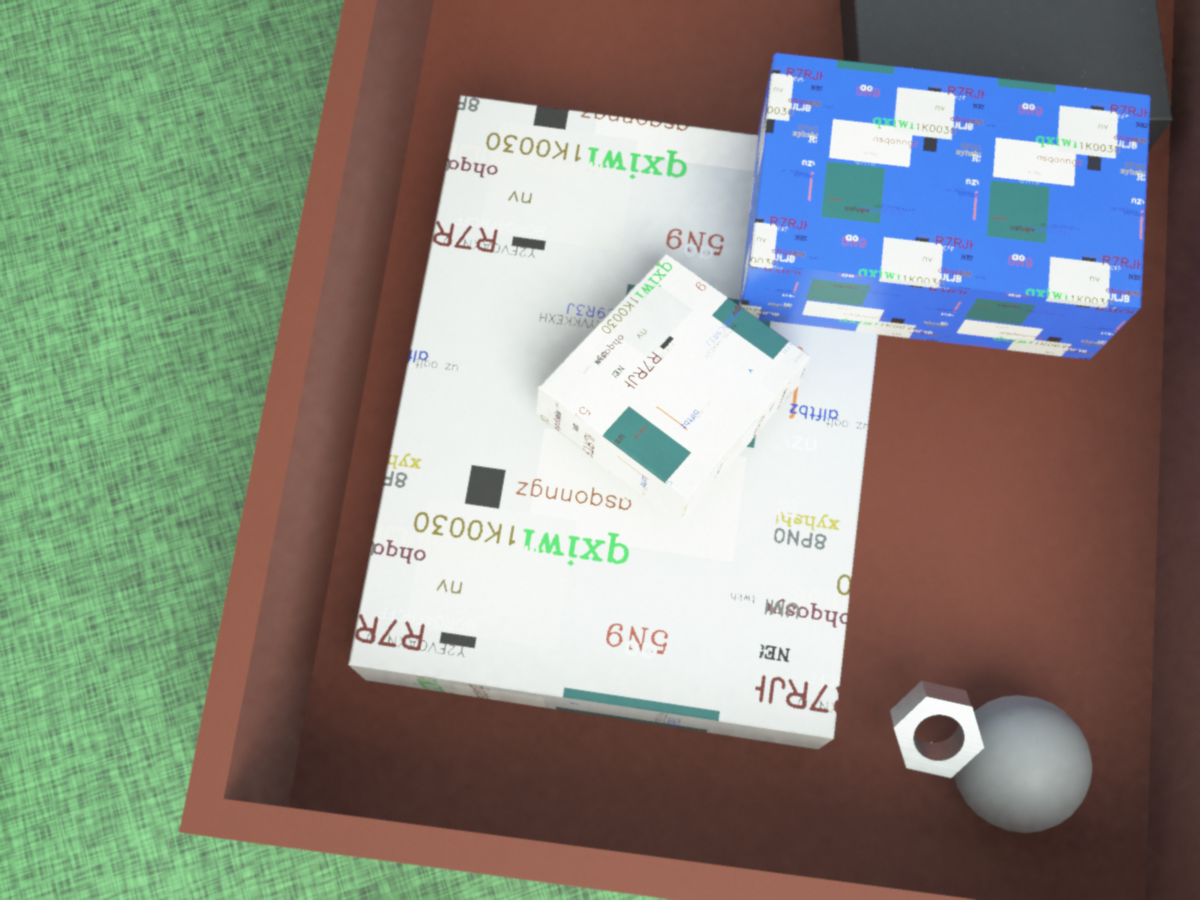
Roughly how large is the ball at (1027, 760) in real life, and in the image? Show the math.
Actual size ≈ 5.5 cm
Edge pixels: (1007, 829), (1045, 701)
Apparent size = √((1045 − 1007)² + (829 − 701)²) = 134 px
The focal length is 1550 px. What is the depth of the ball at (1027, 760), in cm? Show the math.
Depth = focal length × actual size ÷ apparent size = 1550 × 5.5 ÷ 134 = 63.6 cm
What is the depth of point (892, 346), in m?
0.738
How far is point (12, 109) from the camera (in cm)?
77.7
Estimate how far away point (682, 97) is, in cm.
77.4
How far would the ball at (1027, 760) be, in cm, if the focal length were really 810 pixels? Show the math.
Depth = focal length × actual size ÷ apparent size = 810 × 5.5 ÷ 134 = 33.2 cm
